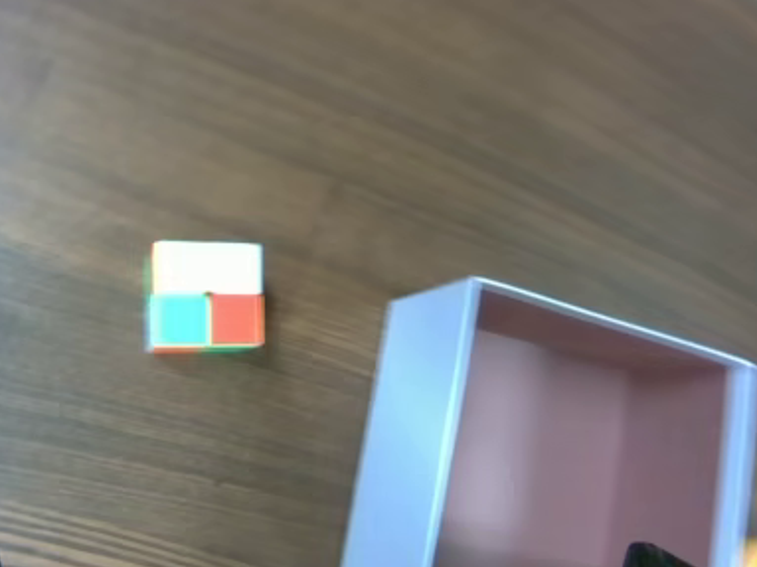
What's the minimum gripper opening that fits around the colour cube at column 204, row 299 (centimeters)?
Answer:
5.2 centimeters
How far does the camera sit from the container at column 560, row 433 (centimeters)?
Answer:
41.7 centimeters
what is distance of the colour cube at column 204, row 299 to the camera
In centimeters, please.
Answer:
30.0 centimeters
